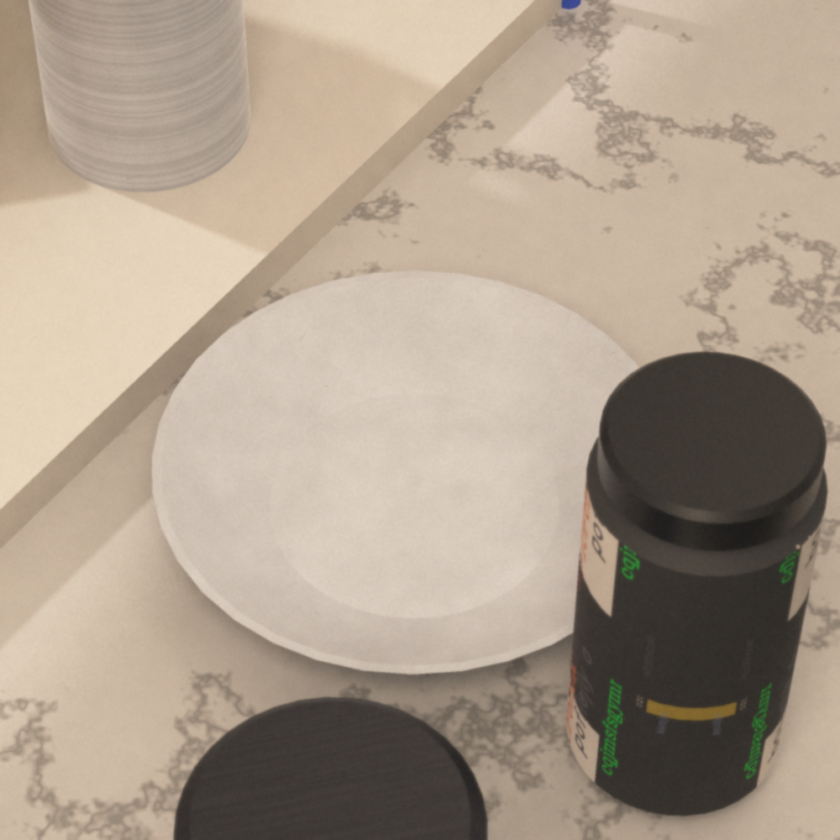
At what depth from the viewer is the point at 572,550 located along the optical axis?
770 mm

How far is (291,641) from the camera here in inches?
28.59

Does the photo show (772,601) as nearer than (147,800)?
Yes

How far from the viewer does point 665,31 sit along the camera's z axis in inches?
37.09

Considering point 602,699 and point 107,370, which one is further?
point 107,370

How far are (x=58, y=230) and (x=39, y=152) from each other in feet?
0.13

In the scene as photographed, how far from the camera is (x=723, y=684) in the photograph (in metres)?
0.66

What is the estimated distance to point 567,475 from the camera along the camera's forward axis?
0.79 m

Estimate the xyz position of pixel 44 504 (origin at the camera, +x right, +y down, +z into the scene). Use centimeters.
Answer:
(-11.8, 2.7, 79.1)

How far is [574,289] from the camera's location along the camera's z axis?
0.85 metres

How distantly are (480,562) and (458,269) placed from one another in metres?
0.13

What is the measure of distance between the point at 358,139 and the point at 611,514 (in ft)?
0.92

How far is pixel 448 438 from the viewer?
2.640 feet

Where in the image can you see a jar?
(693, 580)

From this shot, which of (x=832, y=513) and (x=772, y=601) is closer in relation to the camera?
(x=772, y=601)

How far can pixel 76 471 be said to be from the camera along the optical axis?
2.619ft

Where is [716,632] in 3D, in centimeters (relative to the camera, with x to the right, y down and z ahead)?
(7.6, 5.5, 64.4)

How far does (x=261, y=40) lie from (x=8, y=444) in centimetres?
20.6
